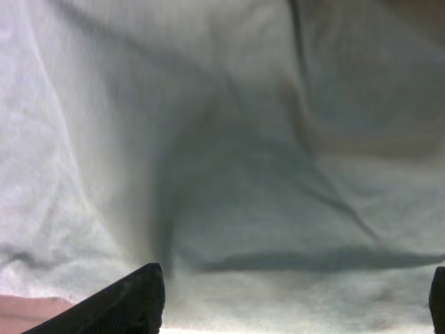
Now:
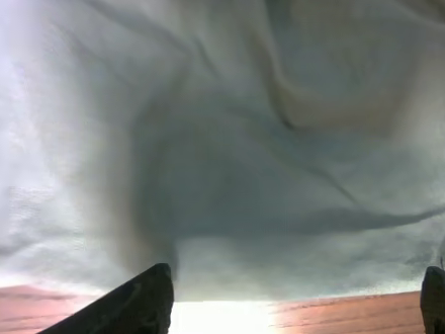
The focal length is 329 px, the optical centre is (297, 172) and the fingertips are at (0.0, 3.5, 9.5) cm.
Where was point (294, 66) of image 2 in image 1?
[321, 102]
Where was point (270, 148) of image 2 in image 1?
[293, 181]
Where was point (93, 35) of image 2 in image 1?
[127, 73]
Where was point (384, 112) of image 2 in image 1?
[412, 150]
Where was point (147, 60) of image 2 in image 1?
[177, 95]
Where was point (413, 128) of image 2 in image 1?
[443, 165]
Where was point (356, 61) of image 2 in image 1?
[385, 99]
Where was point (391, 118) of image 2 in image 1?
[419, 156]
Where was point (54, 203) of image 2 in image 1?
[88, 226]
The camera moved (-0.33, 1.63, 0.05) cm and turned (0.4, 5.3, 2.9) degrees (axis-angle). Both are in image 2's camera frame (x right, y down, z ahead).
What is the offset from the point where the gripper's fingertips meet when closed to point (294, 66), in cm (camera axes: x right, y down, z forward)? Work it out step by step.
In image 1: (321, 102)
Lens distortion: small
Corrected for the turn = (321, 102) rotated by (-0.4, -5.3, -2.9) degrees = (287, 104)
Shift in y = 104 - 66 = 38 px
Pixels from centre = 104 - 172 = -68 px
Depth = (focal length · move down - pixels from centre · move ahead) / shift = (329 · 1.63 - (-68) · 0.05) / 38 = (536.27 - (-3.4)) / 38 = 539.67 / 38 = 14.2 cm
Right of the camera = (x - centre x) · depth / focal length = (294 - 297) · 14.2 / 329 = -0.1 cm
Down from the camera = (y - centre y) · depth / focal length = (66 - 172) · 14.2 / 329 = -4.6 cm
From the fingertips = (right, down, depth) - fingertips = (-0.1, -4.6, 14.2) - (0.0, 3.5, 9.5) = (-0.1, -8.1, 4.7) cm
Would the fingertips close on that exact spot? no
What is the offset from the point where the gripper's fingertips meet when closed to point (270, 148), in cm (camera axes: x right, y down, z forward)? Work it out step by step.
In image 1: (293, 181)
Lens distortion: small
Corrected for the turn = (293, 181) rotated by (-0.4, -5.3, -2.9) degrees = (263, 184)
Shift in y = 184 - 148 = 36 px
Pixels from centre = 184 - 172 = 12 px
Depth = (focal length · move down - pixels from centre · move ahead) / shift = (329 · 1.63 - 12 · 0.05) / 36 = (536.27 - 0.6) / 36 = 535.67 / 36 = 14.9 cm
Right of the camera = (x - centre x) · depth / focal length = (270 - 297) · 14.9 / 329 = -1.2 cm
Down from the camera = (y - centre y) · depth / focal length = (148 - 172) · 14.9 / 329 = -1.1 cm
From the fingertips = (right, down, depth) - fingertips = (-1.2, -1.1, 14.9) - (0.0, 3.5, 9.5) = (-1.2, -4.6, 5.4) cm
Would the fingertips close on that exact spot? no
